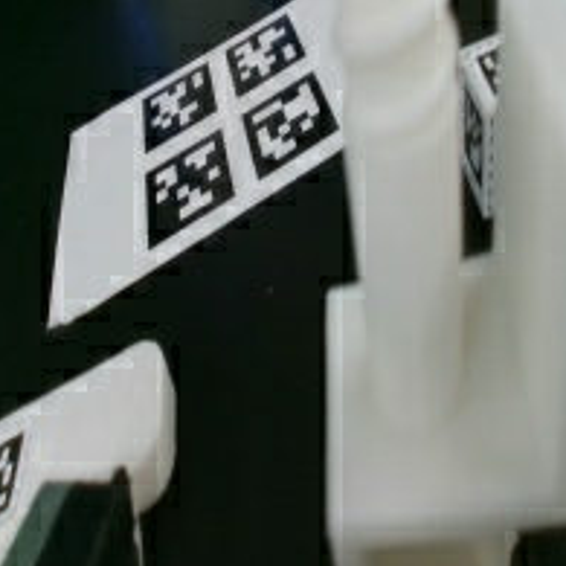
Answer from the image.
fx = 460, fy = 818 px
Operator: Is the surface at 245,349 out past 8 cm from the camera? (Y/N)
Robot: Y
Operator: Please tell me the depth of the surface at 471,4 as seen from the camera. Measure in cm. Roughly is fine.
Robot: about 27 cm
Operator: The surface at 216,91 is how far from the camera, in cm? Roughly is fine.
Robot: about 30 cm
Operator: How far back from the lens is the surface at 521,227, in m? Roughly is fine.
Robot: about 0.06 m
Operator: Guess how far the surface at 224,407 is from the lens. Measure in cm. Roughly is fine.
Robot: about 18 cm
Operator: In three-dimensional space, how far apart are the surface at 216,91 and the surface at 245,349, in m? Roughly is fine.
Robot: about 0.15 m
